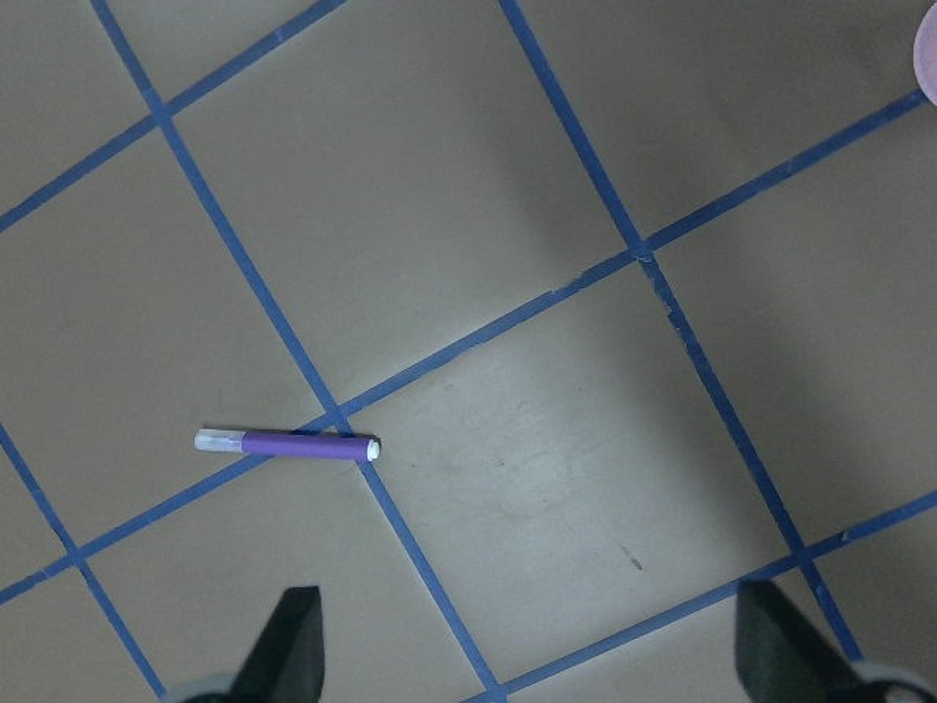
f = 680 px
In the direction the gripper is pointing, how far off is the purple pen at x=210, y=440 (cm)? Roughly is fine. Say it as you would aloud.
twenty-nine centimetres
State the lateral offset of the purple pen at x=210, y=440 with respect to the gripper tips. Answer in cm. Roughly is fine. Say it as you would aloud.
nineteen centimetres to the left
